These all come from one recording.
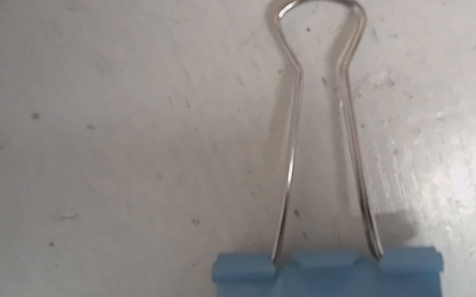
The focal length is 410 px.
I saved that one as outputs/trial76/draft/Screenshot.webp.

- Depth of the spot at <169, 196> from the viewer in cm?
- 10.1 cm
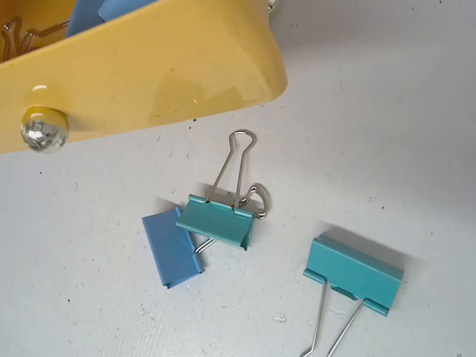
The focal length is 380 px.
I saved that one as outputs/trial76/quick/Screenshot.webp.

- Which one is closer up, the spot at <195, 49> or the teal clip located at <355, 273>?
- the spot at <195, 49>
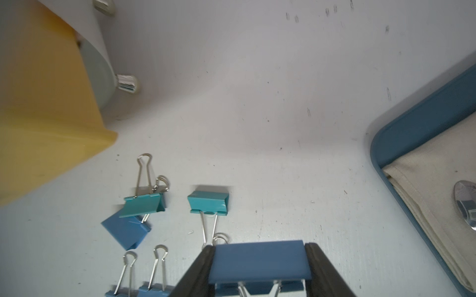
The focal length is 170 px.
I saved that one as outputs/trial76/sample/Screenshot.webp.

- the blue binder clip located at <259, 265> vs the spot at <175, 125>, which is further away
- the spot at <175, 125>
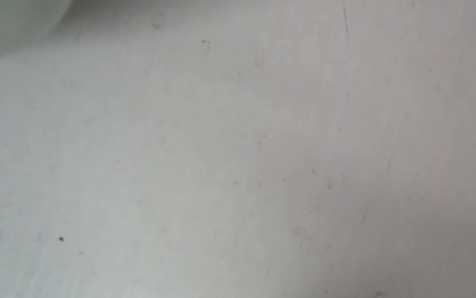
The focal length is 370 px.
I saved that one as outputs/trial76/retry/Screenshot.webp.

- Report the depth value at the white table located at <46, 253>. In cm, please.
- 11.5 cm
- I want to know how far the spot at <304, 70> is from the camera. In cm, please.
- 10.4 cm
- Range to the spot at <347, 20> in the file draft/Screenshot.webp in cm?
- 8.3 cm
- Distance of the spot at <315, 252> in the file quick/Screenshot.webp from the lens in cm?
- 23.9 cm
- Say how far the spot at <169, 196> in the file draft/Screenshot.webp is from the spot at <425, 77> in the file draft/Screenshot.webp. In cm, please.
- 6.3 cm
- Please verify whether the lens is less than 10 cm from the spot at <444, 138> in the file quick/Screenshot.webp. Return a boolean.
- false
